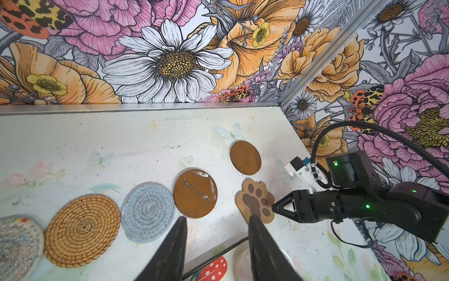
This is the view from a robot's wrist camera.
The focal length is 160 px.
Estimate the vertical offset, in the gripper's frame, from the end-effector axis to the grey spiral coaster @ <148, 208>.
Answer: Down by 19.2 centimeters
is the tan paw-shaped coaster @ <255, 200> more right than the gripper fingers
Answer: Yes
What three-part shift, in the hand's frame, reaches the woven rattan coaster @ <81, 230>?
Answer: Left by 24.1 centimeters / down by 18.0 centimeters / forward by 12.1 centimeters
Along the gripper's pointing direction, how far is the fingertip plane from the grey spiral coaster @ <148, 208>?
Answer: 17.6 centimeters
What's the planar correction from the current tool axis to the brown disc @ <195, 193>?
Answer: Left by 5.4 centimeters / down by 20.3 centimeters
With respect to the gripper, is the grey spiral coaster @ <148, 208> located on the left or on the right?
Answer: Left
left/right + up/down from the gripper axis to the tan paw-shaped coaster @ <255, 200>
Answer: Right by 10.5 centimeters / down by 26.3 centimeters
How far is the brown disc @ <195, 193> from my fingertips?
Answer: 30.7 centimeters
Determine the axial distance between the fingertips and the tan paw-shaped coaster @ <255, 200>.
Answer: 25.6 centimeters
